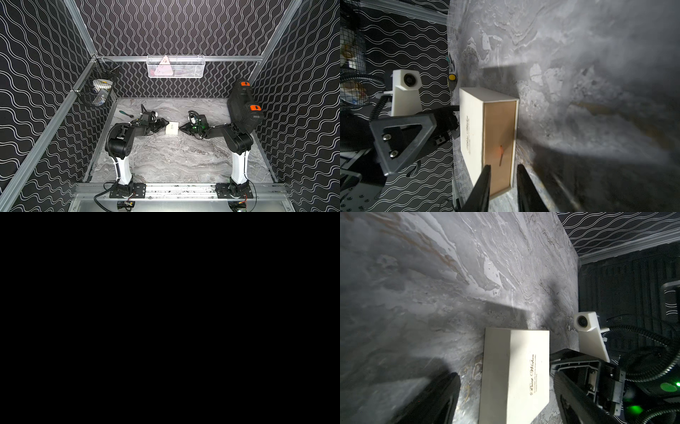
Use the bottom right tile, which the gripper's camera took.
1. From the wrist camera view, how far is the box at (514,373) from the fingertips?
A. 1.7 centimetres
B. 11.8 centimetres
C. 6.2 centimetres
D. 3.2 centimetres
A.
